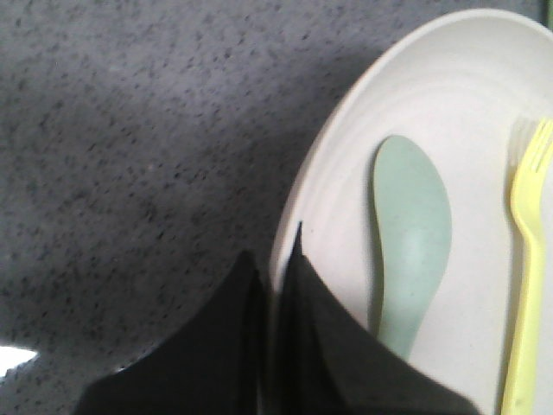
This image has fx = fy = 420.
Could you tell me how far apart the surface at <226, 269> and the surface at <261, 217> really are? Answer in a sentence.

It comes to 3.0 centimetres.

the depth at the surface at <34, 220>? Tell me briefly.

Maybe 16.9 centimetres.

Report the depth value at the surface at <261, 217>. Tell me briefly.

20.6 centimetres or so.

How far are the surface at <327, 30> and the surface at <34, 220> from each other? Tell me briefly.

About 17.2 centimetres.

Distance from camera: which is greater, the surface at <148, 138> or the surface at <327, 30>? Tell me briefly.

the surface at <327, 30>

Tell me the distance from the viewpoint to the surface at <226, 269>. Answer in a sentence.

It's roughly 19.6 centimetres from the lens.

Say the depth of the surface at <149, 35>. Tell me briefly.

Estimated at 19.6 centimetres.

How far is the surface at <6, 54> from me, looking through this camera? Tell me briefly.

Looks like 17.2 centimetres.

